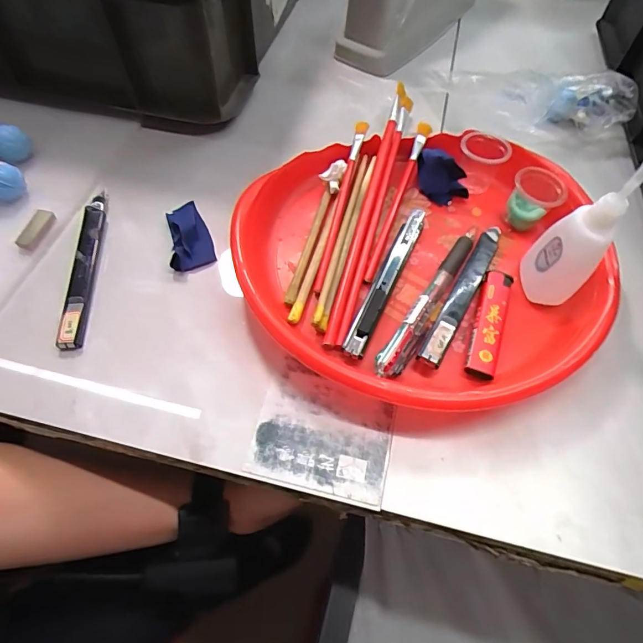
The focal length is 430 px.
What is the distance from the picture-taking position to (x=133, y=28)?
1.079 feet

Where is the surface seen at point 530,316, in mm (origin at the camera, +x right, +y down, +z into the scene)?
(143, -4, 291)

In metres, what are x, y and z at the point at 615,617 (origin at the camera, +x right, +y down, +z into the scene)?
(0.227, 0.230, 0.330)

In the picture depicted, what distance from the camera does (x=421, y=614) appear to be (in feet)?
1.120

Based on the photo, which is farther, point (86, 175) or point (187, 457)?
point (86, 175)

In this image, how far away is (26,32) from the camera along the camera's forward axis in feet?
1.186

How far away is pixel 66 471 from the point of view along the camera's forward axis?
287mm

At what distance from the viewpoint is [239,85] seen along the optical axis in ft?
1.347

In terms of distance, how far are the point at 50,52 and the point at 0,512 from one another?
373 millimetres

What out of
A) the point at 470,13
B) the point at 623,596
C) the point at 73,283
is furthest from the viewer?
the point at 470,13

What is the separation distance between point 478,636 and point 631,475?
0.642ft

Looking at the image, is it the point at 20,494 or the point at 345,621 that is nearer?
the point at 20,494

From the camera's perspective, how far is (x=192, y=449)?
0.248 m

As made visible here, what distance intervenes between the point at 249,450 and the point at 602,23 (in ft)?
1.944

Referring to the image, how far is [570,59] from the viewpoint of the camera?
48.0 cm

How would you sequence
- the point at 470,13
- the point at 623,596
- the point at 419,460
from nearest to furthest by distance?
the point at 419,460, the point at 623,596, the point at 470,13

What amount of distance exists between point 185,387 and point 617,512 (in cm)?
26.3

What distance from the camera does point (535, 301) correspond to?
0.971 feet

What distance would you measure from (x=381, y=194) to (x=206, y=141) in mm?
171

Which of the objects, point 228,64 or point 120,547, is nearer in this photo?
point 120,547

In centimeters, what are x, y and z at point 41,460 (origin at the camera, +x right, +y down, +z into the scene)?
(-18.8, 9.3, 28.5)

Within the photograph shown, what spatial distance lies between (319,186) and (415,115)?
13.8 centimetres

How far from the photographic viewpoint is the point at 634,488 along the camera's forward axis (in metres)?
0.243
